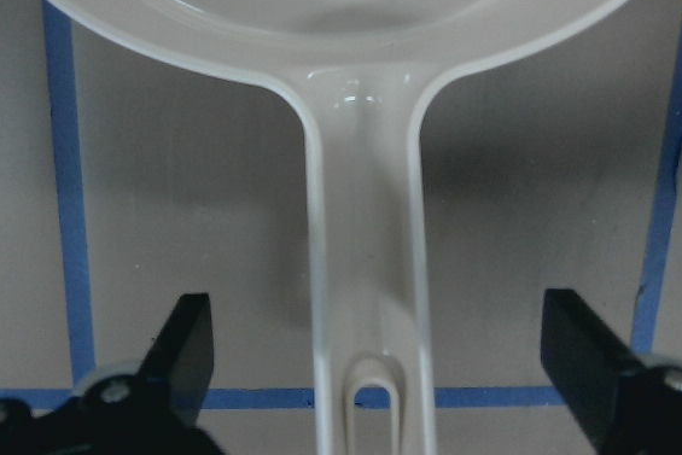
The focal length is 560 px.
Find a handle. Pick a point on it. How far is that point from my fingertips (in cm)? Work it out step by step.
Where the fingertips would meet: at (376, 300), depth ≈ 15.9 cm
Handle: at (365, 186), depth ≈ 15.4 cm
Ahead = object depth − fingertip depth = 15.4 − 15.9 = -0.5 cm
Right of the fingertips ≈ -0.3 cm
Down from the fingertips ≈ -3.2 cm
Total distance = √(ahead² + right² + down²) = √((-0.5)² + (-0.3)² + (-3.2)²) = 3.3 cm
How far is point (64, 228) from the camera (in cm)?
22.0
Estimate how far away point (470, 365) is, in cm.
24.2
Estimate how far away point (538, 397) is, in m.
0.247
